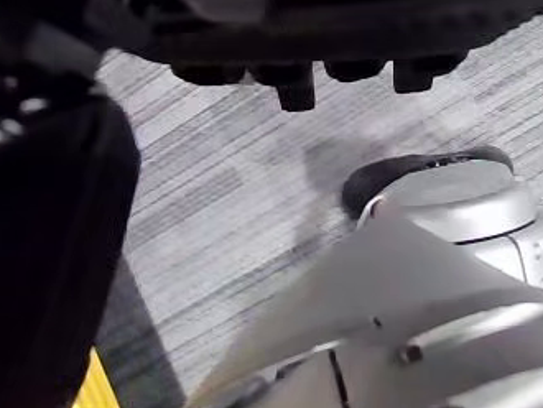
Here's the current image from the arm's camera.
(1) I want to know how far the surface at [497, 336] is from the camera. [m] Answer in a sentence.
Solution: That's 0.120 m.
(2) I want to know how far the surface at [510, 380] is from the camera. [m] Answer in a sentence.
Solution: That's 0.104 m.
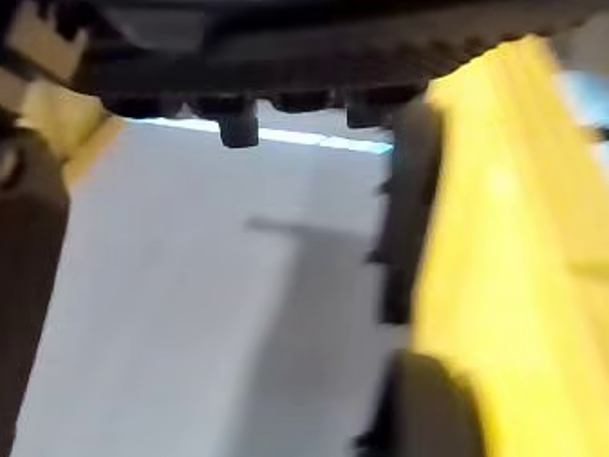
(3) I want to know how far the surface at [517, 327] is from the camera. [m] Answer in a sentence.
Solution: That's 0.223 m.
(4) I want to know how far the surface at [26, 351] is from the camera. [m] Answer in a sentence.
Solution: That's 0.069 m.
